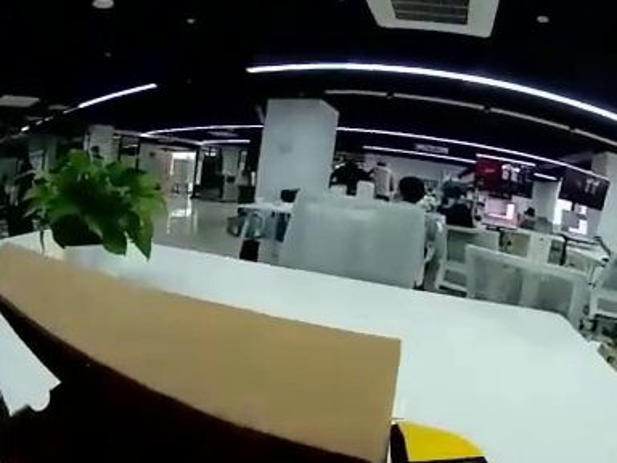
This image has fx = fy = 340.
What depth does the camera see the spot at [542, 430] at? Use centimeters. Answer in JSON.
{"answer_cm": 31}

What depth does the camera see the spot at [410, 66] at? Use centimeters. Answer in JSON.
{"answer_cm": 350}

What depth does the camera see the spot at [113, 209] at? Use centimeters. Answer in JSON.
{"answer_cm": 64}

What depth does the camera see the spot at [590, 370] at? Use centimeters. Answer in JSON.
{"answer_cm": 45}

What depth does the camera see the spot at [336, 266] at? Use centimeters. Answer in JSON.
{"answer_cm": 114}

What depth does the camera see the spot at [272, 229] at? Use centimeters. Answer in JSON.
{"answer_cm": 412}

